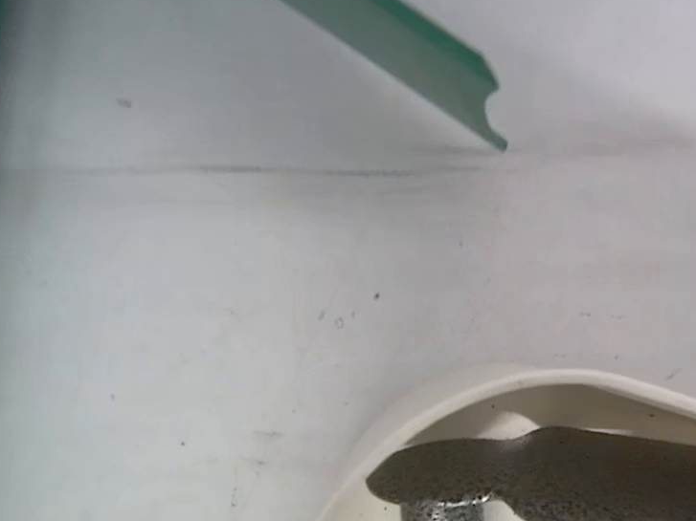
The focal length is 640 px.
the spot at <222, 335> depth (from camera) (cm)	19
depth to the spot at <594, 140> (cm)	18
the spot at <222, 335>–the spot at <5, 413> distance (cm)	5
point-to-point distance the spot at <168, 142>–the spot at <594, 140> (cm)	11
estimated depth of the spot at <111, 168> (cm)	19
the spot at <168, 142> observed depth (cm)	19
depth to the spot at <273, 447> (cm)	19
